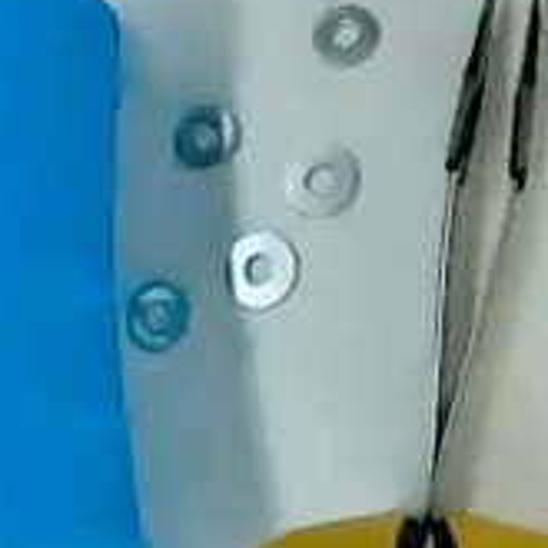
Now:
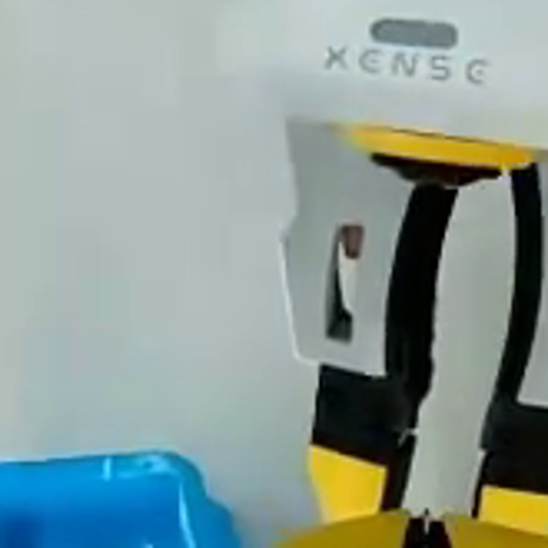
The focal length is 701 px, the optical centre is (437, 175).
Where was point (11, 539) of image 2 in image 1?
out of view
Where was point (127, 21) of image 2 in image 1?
out of view
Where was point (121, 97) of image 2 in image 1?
out of view
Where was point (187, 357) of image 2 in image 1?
out of view
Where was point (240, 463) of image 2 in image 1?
out of view
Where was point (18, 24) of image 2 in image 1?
out of view
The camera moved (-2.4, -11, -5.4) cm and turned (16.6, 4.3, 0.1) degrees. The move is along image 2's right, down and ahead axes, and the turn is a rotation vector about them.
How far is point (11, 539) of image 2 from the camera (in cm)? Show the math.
Same point in image 1: out of view, so can't triangulate
Depth by eye ≈ 21.0 cm
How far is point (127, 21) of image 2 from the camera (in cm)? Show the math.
Same point in image 1: out of view, so can't triangulate
Depth by eye ≈ 39.2 cm
